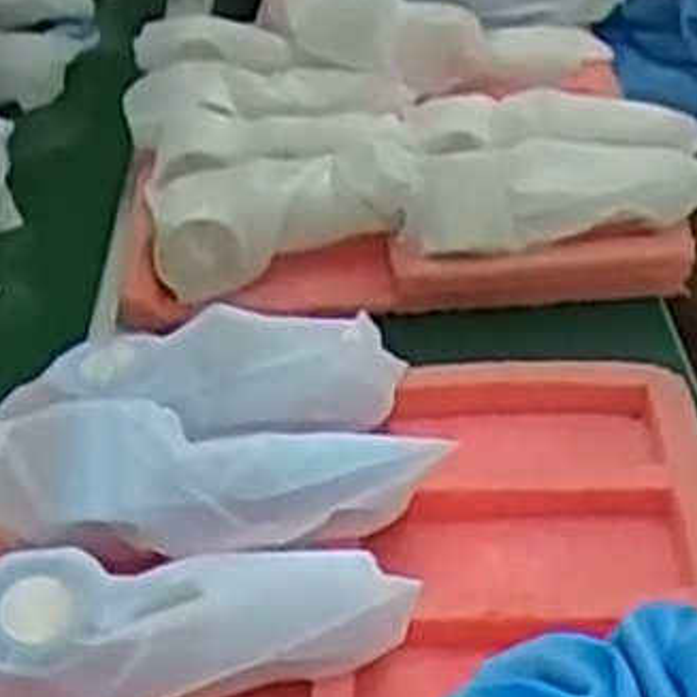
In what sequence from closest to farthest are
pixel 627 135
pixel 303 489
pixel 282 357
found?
pixel 303 489
pixel 282 357
pixel 627 135

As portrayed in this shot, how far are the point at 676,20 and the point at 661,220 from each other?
69.8cm

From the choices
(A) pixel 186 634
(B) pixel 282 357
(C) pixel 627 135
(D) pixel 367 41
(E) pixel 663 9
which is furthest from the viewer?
(E) pixel 663 9

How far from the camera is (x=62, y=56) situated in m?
1.084

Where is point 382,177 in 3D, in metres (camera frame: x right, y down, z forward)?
(0.019, -0.095, 0.779)

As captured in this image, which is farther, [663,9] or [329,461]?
[663,9]

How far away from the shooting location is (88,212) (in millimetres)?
1026

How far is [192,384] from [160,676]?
0.171 metres

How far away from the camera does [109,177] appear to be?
101.4cm

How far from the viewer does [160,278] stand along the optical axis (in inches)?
31.22

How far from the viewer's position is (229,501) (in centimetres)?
57.2

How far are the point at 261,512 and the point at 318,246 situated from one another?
0.290 m

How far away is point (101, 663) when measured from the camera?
1.603 ft

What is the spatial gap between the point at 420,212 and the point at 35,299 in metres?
0.301

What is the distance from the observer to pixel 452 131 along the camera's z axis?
0.838m

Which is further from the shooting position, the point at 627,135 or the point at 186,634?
the point at 627,135

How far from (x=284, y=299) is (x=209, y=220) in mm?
71

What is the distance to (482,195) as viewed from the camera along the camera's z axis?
0.773 m

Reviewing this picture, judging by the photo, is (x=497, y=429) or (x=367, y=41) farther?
(x=367, y=41)

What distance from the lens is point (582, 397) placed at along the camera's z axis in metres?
0.677

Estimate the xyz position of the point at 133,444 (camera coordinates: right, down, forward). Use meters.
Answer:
(-0.091, 0.040, 0.580)

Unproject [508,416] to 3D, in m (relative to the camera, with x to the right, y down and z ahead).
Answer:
(0.078, 0.033, 0.672)

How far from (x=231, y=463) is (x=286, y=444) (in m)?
0.026
